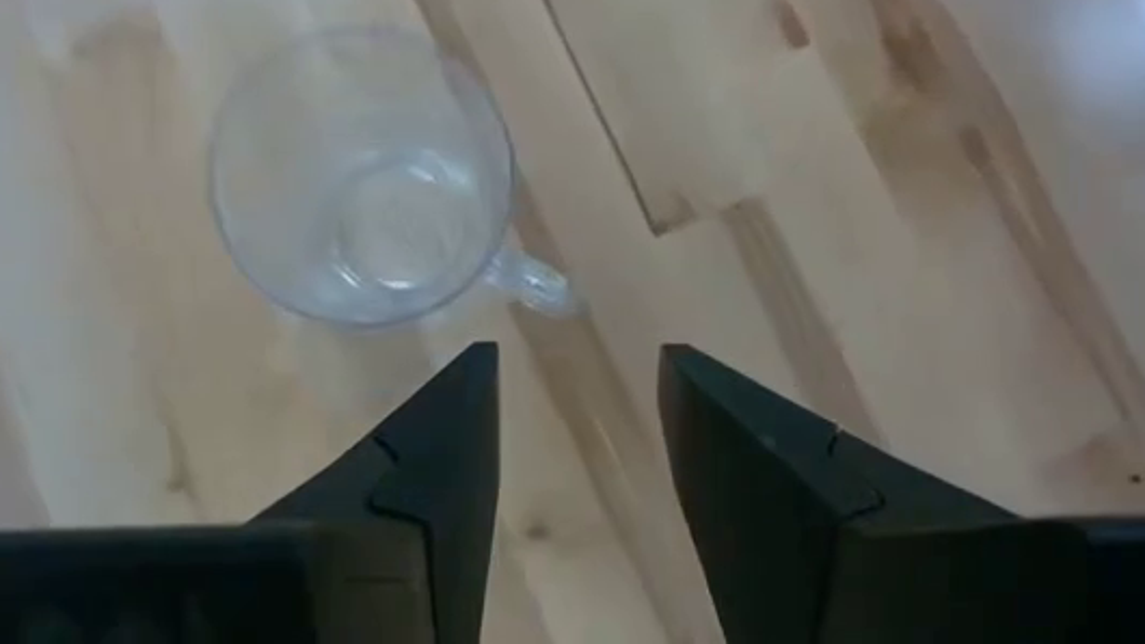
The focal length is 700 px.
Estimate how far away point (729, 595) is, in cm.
8.4
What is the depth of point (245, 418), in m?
0.236
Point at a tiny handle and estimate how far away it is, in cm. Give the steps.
Location: (521, 275)
Edges: (493, 263), (580, 307)
Apparent size = √((580 - 493)² + (307 - 263)²) = 97 px
Real size ≈ 3.4 cm
Depth = focal length · real size / apparent size = 700 · 3.4 / 97 = 24.5 cm
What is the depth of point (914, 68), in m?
0.268
